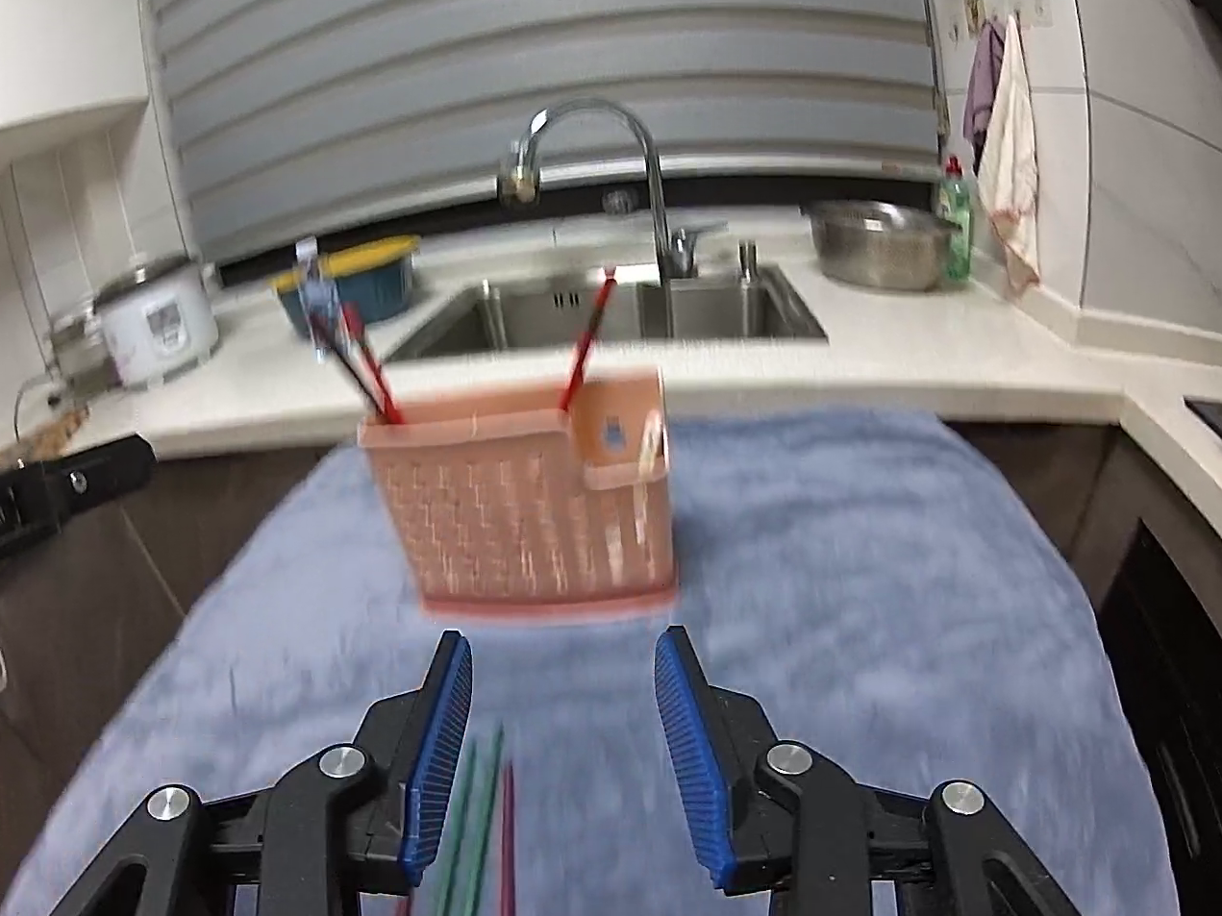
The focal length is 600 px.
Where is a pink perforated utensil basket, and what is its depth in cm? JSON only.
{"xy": [523, 507], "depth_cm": 35.3}
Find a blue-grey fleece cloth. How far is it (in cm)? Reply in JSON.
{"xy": [865, 577], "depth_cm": 36.6}
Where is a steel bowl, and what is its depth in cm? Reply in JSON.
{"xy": [865, 242], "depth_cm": 74.4}
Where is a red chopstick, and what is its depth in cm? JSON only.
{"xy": [587, 338], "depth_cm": 35.6}
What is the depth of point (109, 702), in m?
0.80
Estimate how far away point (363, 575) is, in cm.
47.1
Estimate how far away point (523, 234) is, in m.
1.11
